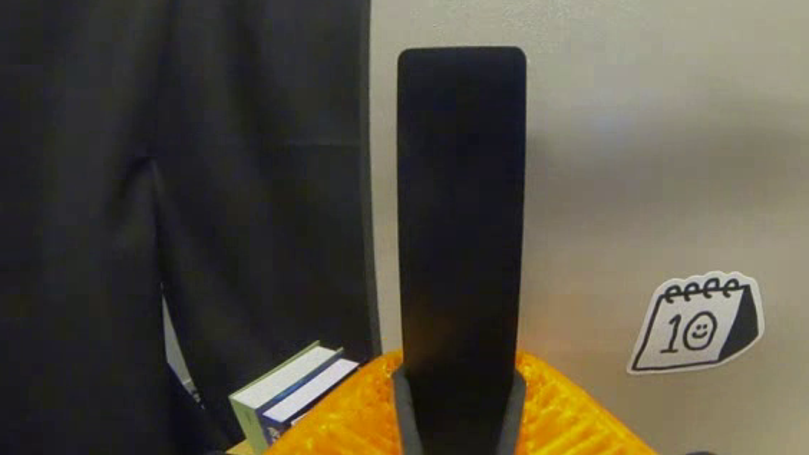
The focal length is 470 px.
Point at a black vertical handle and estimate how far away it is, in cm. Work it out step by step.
Pixel: (459, 203)
Edges: (399, 261), (521, 261)
Apparent size = 521 − 399 = 122 px
True size ≈ 3.1 cm
Depth = focal length × true size / apparent size = 470 × 3.1 / 122 = 11.9 cm
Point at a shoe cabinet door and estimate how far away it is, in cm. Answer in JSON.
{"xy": [716, 101], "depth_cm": 13.8}
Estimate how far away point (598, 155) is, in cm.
15.0
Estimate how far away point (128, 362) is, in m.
0.620
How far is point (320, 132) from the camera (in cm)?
68.0
